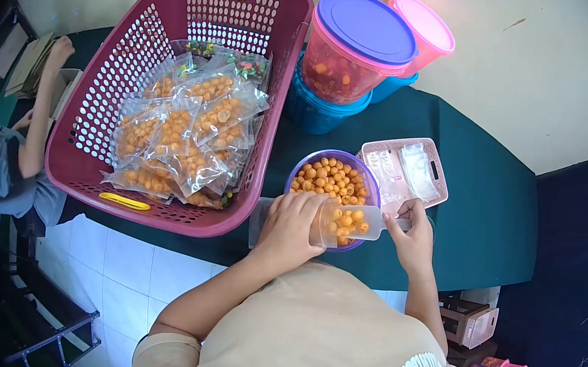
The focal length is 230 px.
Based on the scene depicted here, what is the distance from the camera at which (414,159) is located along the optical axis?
0.720 metres

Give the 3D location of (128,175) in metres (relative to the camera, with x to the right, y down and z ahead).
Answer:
(-0.352, -0.019, 0.389)

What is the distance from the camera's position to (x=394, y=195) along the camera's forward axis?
27.57 inches

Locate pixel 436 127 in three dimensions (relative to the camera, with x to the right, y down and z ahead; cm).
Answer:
(58.9, -23.8, 79.7)

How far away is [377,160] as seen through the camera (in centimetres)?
70.2

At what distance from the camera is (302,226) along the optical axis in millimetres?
330

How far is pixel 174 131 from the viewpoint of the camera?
15.50 inches

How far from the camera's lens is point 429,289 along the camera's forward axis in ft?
0.939

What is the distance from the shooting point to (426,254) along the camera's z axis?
0.969ft

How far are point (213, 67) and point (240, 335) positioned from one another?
635 mm

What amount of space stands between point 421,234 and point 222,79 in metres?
0.504

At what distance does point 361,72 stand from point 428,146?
0.448 m

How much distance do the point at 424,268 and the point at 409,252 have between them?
0.125 ft

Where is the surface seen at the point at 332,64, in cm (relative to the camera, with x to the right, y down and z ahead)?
(7.9, -25.8, 43.9)

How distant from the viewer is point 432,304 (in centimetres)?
28.7

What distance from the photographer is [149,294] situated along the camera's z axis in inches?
45.02

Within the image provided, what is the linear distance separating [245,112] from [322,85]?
6.79 inches
